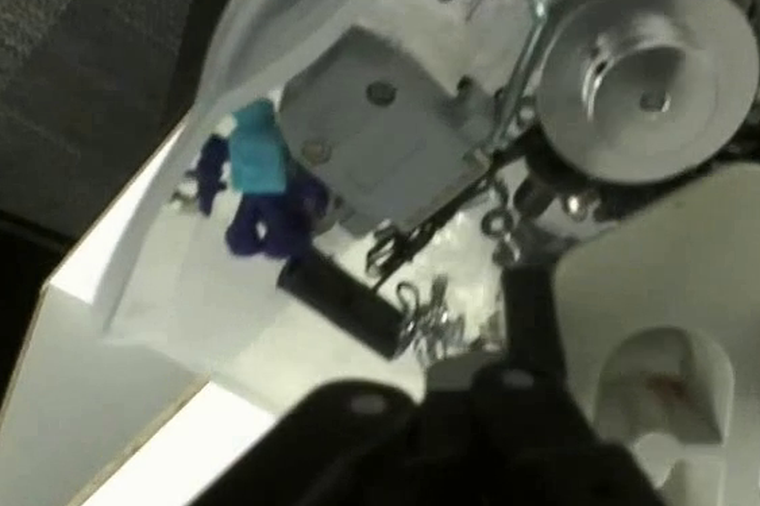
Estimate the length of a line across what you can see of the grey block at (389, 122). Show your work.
Actual size: about 3.0 cm
Edge pixels: (323, 181), (437, 82)
Size in the image = sqrt((437 - 323)^2 + (181 - 82)^2) = 151 px
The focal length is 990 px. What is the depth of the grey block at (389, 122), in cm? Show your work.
Depth = focal length * actual size / size in the image = 990 * 3.0 / 151 = 19.7 cm
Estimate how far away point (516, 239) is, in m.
0.221
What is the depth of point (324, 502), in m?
0.101
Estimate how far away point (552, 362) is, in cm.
13.4
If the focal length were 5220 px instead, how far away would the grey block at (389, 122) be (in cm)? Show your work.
Depth = focal length * actual size / size in the image = 5220 * 3.0 / 151 = 103.7 cm
